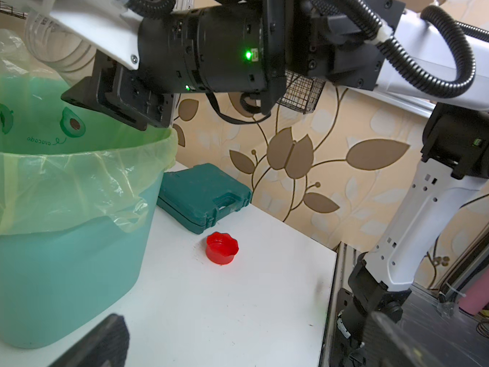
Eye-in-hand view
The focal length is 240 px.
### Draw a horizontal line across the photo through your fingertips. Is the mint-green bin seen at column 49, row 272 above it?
yes

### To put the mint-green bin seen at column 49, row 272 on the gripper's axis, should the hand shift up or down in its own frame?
down

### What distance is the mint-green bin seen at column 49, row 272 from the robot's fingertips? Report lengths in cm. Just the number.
25.3

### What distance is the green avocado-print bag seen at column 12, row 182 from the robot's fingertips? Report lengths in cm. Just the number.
20.1

